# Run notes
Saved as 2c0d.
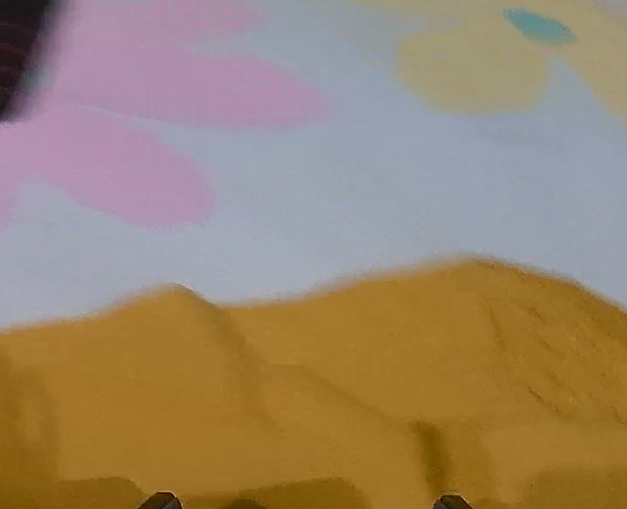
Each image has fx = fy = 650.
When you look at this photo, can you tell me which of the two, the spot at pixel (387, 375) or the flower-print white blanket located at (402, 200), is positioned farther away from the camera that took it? the flower-print white blanket located at (402, 200)
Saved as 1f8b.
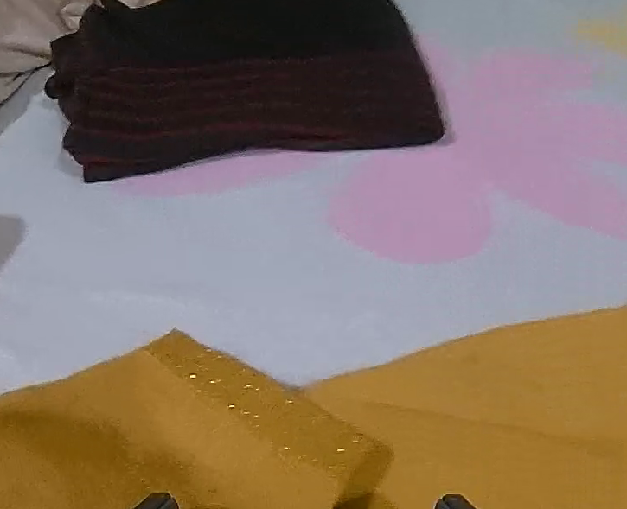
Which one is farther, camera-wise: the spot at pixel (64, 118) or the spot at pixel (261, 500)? the spot at pixel (64, 118)
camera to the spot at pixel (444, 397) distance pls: 20 cm
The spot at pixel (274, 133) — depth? 33 cm
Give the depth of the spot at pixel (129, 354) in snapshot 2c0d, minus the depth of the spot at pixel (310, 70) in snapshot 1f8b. -17 cm
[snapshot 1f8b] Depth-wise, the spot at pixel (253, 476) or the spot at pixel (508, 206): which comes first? the spot at pixel (253, 476)
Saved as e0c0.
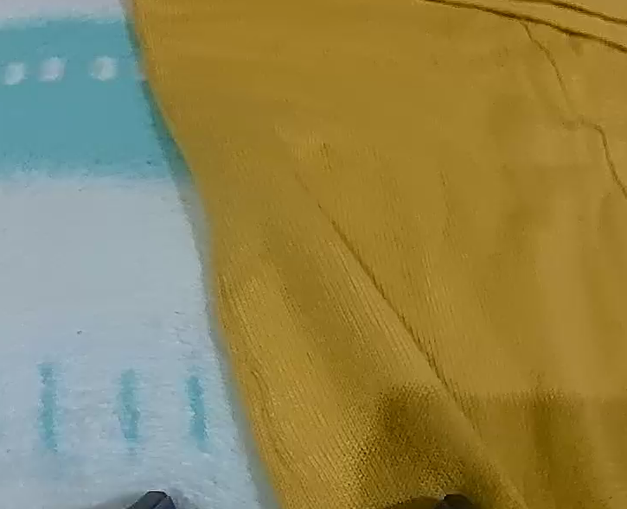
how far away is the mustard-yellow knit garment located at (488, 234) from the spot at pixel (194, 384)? 10 cm
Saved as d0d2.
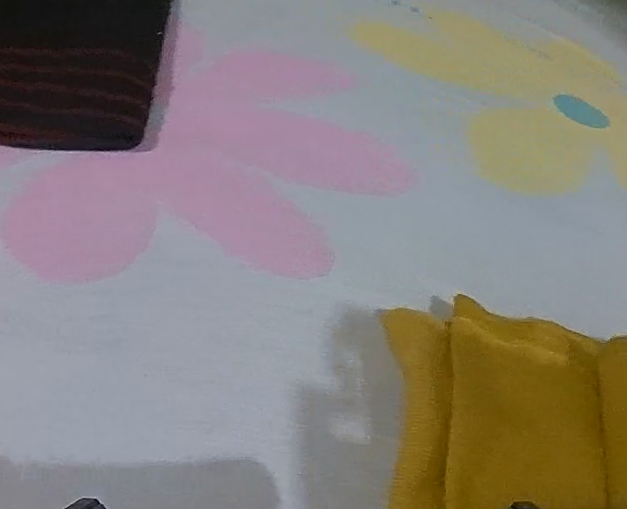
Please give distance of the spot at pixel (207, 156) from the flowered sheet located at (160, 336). 11 cm
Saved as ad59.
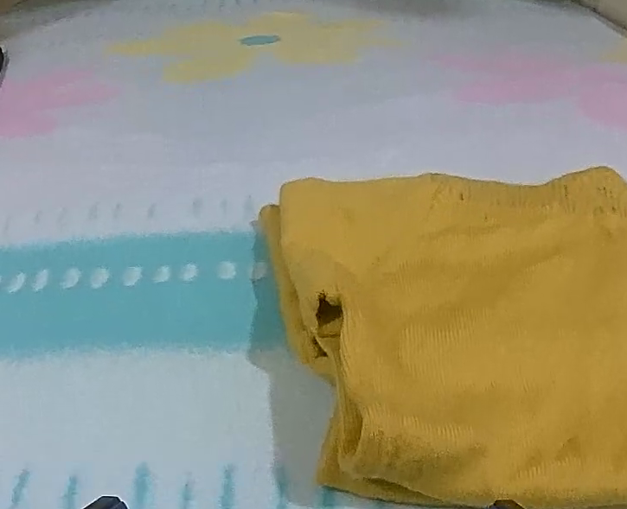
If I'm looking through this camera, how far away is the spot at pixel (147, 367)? 30 cm
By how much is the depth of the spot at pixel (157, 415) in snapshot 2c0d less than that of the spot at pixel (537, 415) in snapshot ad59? 5 cm
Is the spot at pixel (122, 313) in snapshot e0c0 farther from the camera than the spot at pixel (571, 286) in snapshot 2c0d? no
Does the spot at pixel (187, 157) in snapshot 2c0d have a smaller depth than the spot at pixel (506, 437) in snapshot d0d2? no
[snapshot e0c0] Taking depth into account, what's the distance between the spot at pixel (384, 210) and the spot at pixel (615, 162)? 12 cm
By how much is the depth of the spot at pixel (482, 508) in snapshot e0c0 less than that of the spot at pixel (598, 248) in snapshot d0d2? 21 cm
